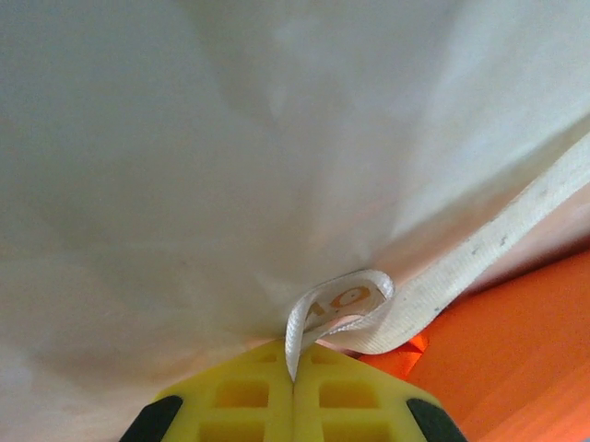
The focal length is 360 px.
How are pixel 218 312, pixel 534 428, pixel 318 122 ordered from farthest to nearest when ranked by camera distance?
pixel 534 428 → pixel 218 312 → pixel 318 122

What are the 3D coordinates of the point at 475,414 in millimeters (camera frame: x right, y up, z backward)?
(52, -53, -99)

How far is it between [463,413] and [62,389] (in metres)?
0.099

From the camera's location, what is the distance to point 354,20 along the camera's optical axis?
0.030 metres

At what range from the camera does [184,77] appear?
0.094 ft

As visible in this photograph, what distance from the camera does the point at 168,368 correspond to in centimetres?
7.6

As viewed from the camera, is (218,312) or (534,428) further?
(534,428)

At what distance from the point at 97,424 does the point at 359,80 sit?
96 mm

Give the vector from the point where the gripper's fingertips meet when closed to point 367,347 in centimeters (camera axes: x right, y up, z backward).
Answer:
(2.1, -0.1, -0.9)

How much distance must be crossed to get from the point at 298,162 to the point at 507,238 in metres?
0.065

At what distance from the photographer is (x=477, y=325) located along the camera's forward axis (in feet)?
0.392

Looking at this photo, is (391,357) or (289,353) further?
(391,357)

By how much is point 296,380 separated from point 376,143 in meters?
0.047

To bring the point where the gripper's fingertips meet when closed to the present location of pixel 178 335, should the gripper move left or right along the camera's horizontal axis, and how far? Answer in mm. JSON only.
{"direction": "left", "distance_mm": 21}

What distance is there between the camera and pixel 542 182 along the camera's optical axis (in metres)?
0.074

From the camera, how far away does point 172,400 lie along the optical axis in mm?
62

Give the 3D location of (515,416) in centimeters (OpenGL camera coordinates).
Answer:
(6.2, -5.3, -9.8)

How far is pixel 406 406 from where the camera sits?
0.060m

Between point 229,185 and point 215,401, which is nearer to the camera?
point 229,185

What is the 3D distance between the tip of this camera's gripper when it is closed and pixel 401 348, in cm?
4.5

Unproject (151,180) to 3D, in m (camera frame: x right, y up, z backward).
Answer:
(-0.013, 0.004, -0.035)

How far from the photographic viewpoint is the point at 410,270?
0.084m

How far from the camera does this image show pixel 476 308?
0.411 feet

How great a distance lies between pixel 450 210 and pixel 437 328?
0.239ft

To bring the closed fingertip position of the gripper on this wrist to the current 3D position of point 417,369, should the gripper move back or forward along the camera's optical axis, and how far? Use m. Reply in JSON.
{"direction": "forward", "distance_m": 0.022}

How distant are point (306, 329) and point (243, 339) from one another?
14 millimetres

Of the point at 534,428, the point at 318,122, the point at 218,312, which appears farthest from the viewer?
the point at 534,428
